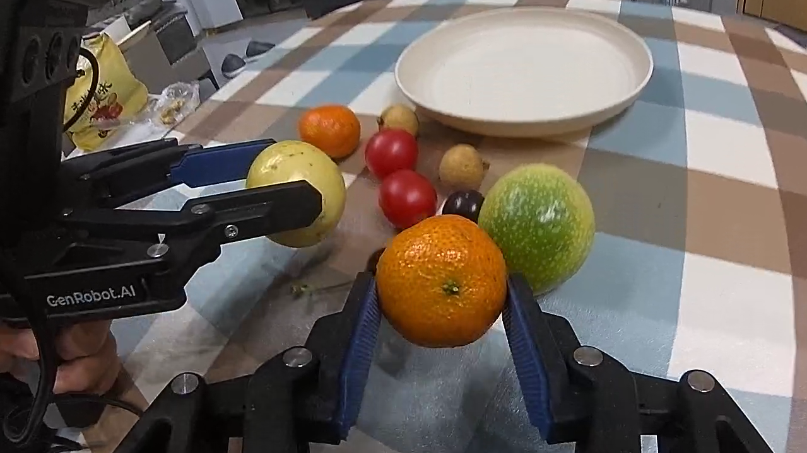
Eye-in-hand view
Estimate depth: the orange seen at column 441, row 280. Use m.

The depth is 0.111 m.

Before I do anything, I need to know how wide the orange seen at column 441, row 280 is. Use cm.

Best guess: 4.2 cm.

